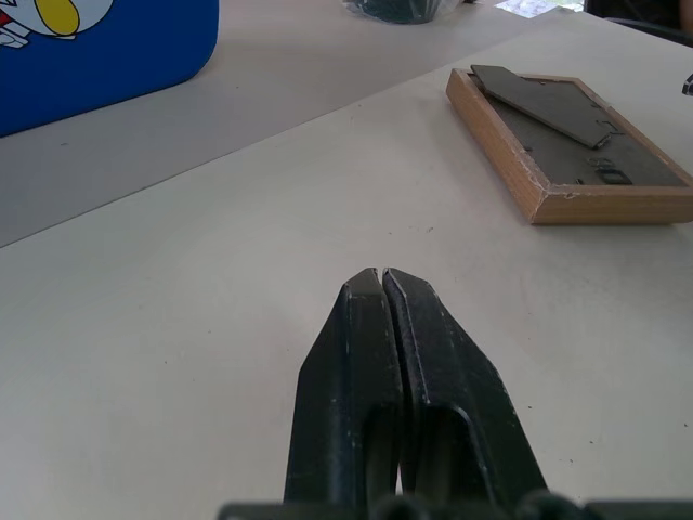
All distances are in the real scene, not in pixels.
[request] Checking: how far is pixel (219, 459) from pixel (599, 363)?
[reply] approx 15.1 centimetres
[request] Checking: how far is pixel (391, 345) from pixel (554, 138)?
[reply] approx 26.1 centimetres
[request] Checking: how far is pixel (395, 199) from pixel (605, 378)?
[reply] approx 13.0 centimetres
